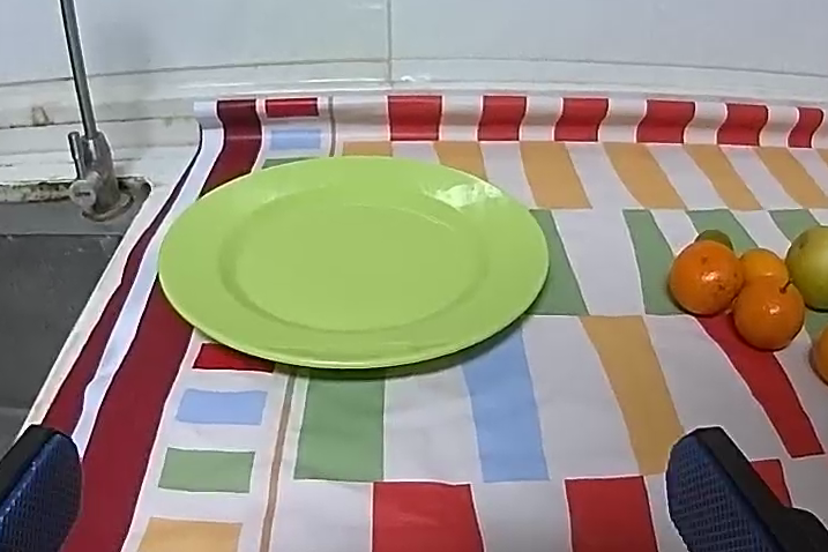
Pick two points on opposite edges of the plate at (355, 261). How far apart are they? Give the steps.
Actual size: about 21.8 cm
Opposite edges: (157, 263), (549, 263)
Size in pixels = 549 - 157 = 392 px
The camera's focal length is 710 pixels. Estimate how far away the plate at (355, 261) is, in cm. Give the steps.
Distance = focal length * actual size / size in pixels = 710 * 21.8 / 392 = 39.5 cm
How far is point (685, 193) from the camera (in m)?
0.48
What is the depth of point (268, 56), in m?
0.56
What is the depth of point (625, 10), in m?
0.53
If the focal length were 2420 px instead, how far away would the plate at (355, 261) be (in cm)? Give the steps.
Distance = focal length * actual size / size in pixels = 2420 * 21.8 / 392 = 134.6 cm
